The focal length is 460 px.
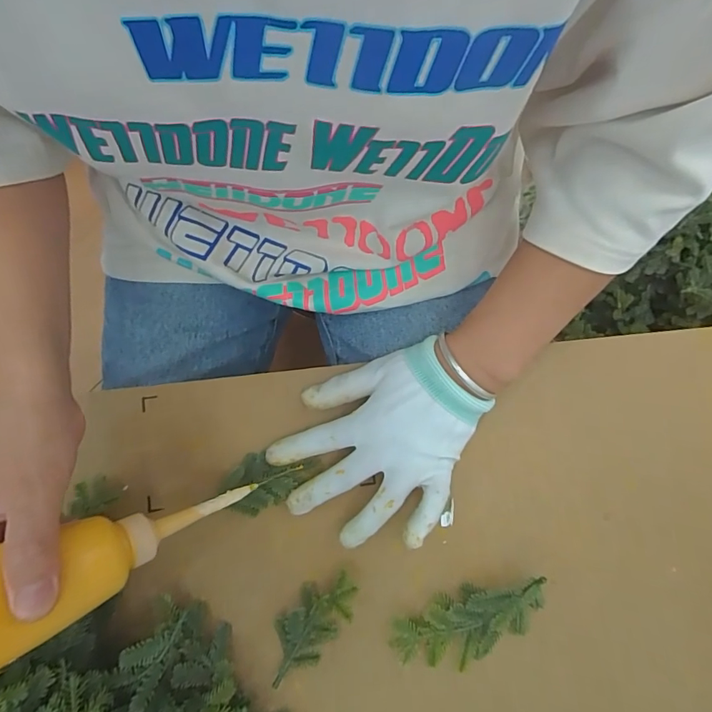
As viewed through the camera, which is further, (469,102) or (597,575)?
(597,575)

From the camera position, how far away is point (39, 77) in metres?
0.214

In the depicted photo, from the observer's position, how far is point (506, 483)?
1.197ft

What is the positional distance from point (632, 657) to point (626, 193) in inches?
13.08

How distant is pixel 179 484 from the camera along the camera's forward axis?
36.8 centimetres

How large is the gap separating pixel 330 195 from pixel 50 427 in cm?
22.2

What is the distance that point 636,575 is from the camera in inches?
14.00

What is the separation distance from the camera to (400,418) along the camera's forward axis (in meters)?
0.329

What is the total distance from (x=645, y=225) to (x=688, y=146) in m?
0.046

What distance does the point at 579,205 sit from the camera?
0.285 meters

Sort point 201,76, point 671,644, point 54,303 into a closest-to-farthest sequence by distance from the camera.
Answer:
point 201,76 < point 54,303 < point 671,644

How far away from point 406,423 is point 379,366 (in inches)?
2.01

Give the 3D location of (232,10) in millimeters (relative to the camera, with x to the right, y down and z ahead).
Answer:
(-51, -142, 189)

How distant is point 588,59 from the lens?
25.2 cm

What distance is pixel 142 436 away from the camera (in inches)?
14.62

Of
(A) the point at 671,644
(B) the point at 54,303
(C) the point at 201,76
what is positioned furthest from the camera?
(A) the point at 671,644

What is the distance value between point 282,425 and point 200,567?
0.409ft

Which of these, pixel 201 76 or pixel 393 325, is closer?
pixel 201 76

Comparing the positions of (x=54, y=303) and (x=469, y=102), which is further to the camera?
(x=54, y=303)

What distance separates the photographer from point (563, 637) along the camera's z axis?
1.137 feet

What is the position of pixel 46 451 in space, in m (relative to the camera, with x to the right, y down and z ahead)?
(-0.167, 0.052, 0.248)

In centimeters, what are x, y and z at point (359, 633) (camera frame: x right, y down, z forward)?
(0.3, 21.0, 34.7)

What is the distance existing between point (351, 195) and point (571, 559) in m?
0.321
